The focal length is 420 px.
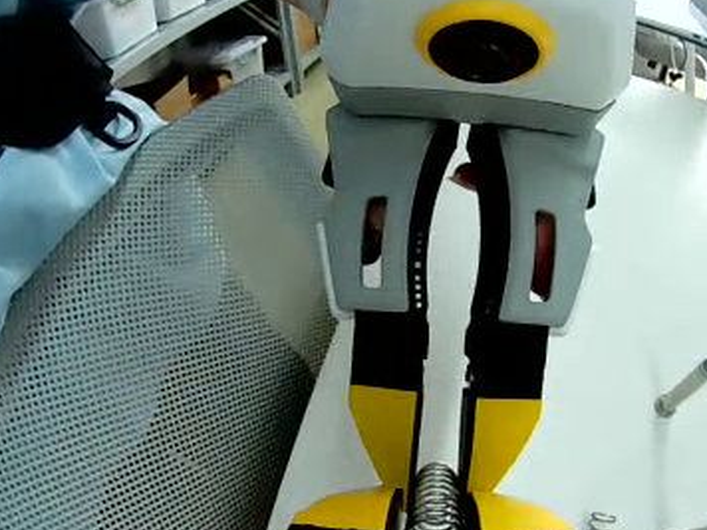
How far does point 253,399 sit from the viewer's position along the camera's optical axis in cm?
27.1

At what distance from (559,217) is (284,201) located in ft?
0.73

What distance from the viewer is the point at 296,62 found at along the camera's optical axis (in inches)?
92.86

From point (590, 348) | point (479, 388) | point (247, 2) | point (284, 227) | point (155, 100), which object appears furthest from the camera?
point (247, 2)

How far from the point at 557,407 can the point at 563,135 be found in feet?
0.60

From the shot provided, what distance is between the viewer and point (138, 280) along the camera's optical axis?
0.717 feet

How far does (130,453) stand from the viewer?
0.19 meters

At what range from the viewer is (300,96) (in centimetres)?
242.7

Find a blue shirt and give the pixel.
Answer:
[10, 2]

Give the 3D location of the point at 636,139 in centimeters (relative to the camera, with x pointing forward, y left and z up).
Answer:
(41.6, -33.9, 16.2)

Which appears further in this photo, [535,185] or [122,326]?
[122,326]

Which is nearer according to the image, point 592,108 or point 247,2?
point 592,108

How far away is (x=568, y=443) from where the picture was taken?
211 mm

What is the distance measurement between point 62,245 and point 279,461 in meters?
0.20

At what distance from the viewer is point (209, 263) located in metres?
0.26

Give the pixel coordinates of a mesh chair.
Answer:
(110, 519)

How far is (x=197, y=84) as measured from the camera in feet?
5.80

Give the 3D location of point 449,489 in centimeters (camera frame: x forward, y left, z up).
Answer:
(11.5, -2.8, -7.0)

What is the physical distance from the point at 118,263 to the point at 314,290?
0.15 m
